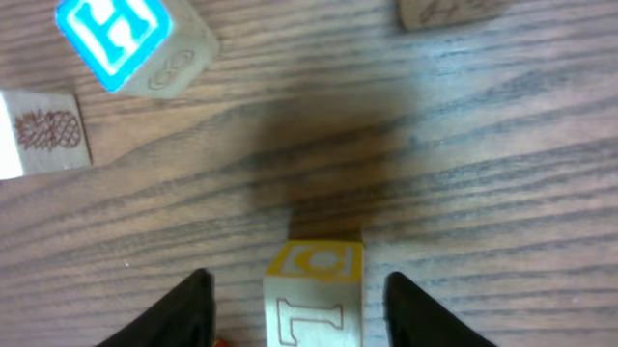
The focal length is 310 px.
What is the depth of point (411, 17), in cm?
10.0
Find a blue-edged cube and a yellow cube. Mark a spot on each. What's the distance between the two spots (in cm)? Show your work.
Blue-edged cube: at (145, 43), depth ≈ 9.0 cm
Yellow cube: at (314, 273), depth ≈ 9.4 cm
Gap across the image ≈ 8.4 cm
Depth gap = 9.4 − 9.0 = 0.4 cm
Straight-line distance = √(gap across the image² + depth gap²) = √(8.4² + 0.4²) = 8.4 cm
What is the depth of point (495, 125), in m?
0.102
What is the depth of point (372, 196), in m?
0.114
